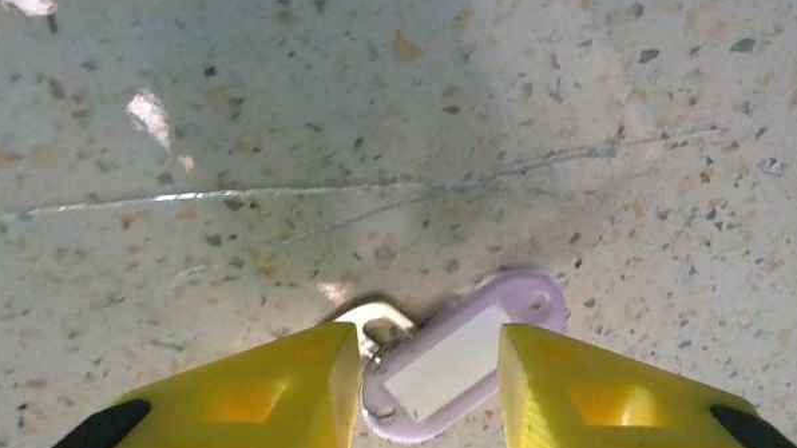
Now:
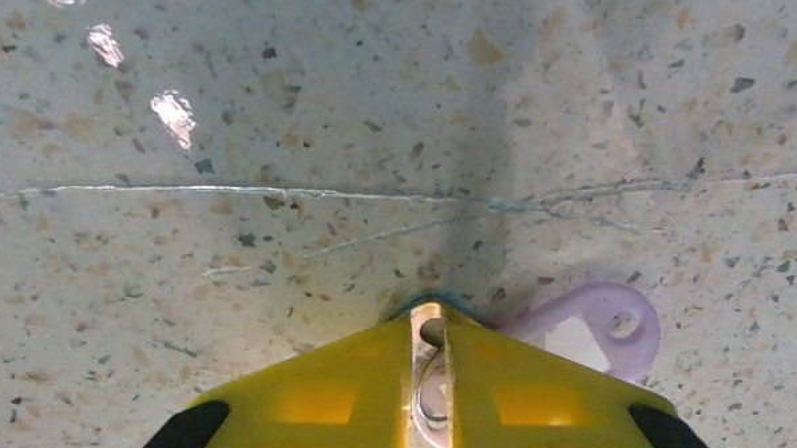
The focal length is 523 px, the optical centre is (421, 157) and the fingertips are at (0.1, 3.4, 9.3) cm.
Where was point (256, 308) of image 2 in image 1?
[231, 300]
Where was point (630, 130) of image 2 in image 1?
[551, 107]
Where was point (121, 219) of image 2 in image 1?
[95, 234]
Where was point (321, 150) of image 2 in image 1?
[270, 153]
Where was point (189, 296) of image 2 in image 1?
[168, 296]
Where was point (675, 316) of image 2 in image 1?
[618, 269]
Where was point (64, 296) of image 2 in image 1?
[53, 308]
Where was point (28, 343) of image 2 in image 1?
[26, 353]
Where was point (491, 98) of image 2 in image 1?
[418, 91]
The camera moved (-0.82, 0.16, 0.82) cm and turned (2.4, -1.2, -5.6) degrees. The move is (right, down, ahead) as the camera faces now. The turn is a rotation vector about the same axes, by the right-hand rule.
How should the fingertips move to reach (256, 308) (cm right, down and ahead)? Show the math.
In image 1: (231, 300)
Lens distortion: small
Corrected for the turn = (231, 300) rotated by (-2.4, 1.2, 5.6) degrees = (227, 304)
Parallax in x = 227 - 256 = -29 px
Pixels from centre = 227 - 421 = -194 px
Depth = (focal length * move right - pixels from centre * move ahead) / parallax = (523 * (-0.82) - (-194) * 0.82) / (-29) = (-428.86 - (-159.08)) / (-29) = -269.78 / (-29) = 9.3 cm
Right of the camera = (x - centre x) * depth / focal length = (256 - 421) * 9.3 / 523 = -2.9 cm
Down from the camera = (y - centre y) * depth / focal length = (308 - 157) * 9.3 / 523 = 2.7 cm
From the fingertips = (right, down, depth) - fingertips = (-2.9, 2.7, 9.3) - (0.1, 3.4, 9.3) = (-3.0, -0.7, 0.0) cm
Between the fingers? maybe
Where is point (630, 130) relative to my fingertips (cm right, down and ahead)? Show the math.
In image 1: (551, 107)
Lens distortion: small
Corrected for the turn = (551, 107) rotated by (-2.4, 1.2, 5.6) degrees = (566, 142)
Parallax in x = 566 - 630 = -64 px
Pixels from centre = 566 - 421 = 145 px
Depth = (focal length * move right - pixels from centre * move ahead) / parallax = (523 * (-0.82) - 145 * 0.82) / (-64) = (-428.86 - 118.9) / (-64) = -547.76 / (-64) = 8.6 cm
Right of the camera = (x - centre x) * depth / focal length = (630 - 421) * 8.6 / 523 = 3.4 cm
Down from the camera = (y - centre y) * depth / focal length = (130 - 157) * 8.6 / 523 = -0.4 cm
From the fingertips = (right, down, depth) - fingertips = (3.4, -0.4, 8.6) - (0.1, 3.4, 9.3) = (3.3, -3.8, -0.7) cm
Between the fingers? no
